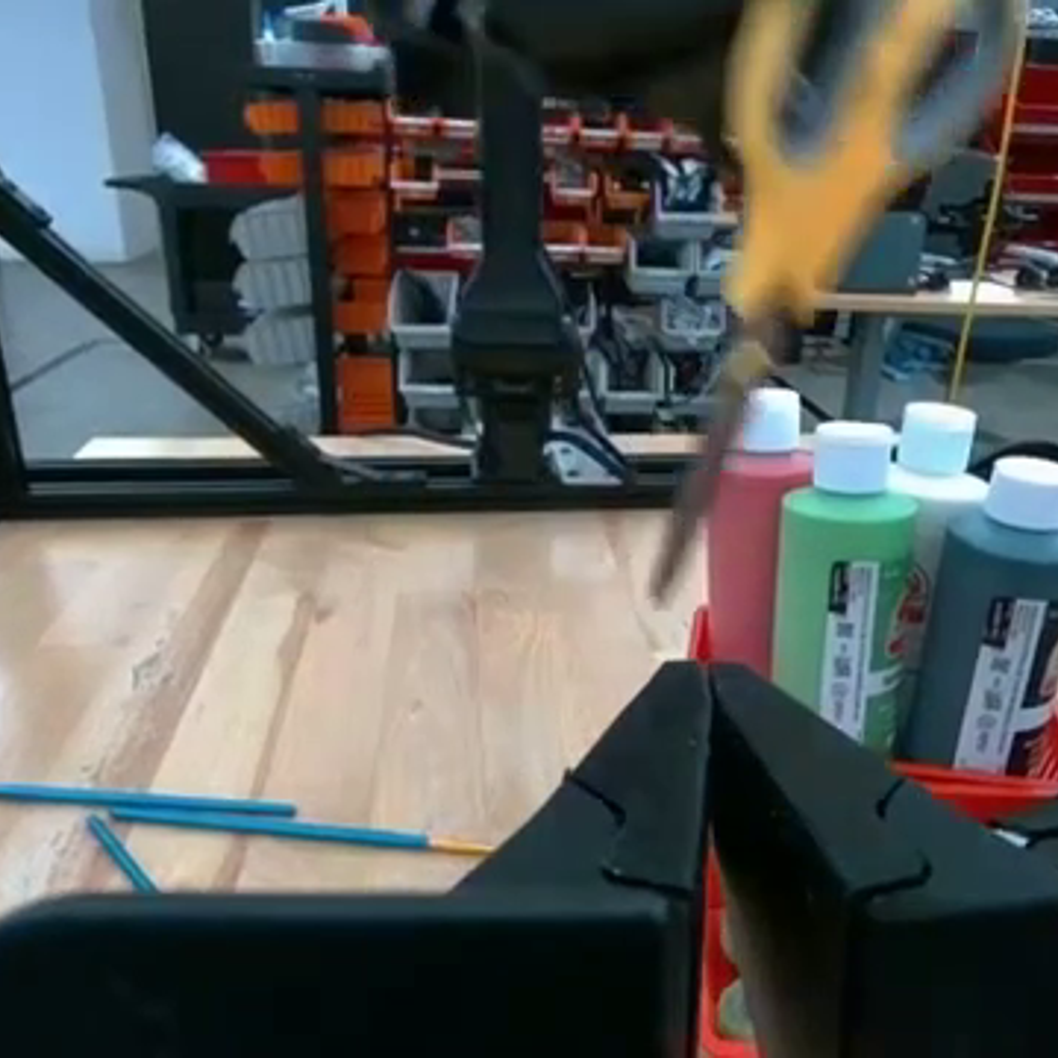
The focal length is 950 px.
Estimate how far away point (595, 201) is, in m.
2.215
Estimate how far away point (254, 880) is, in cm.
35.4
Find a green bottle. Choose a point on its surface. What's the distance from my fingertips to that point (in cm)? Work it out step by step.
Where the fingertips would meet: pixel (699, 697), depth ≈ 10.9 cm
Green bottle: pixel (847, 527), depth ≈ 33.5 cm
Ahead = object depth − fingertip depth = 33.5 − 10.9 = 22.6 cm
Right of the fingertips ≈ 7.4 cm
Down from the fingertips ≈ -2.1 cm
Total distance = √(ahead² + right² + down²) = √(22.6² + 7.4² + (-2.1)²) = 23.9 cm
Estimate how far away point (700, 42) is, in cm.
22.8
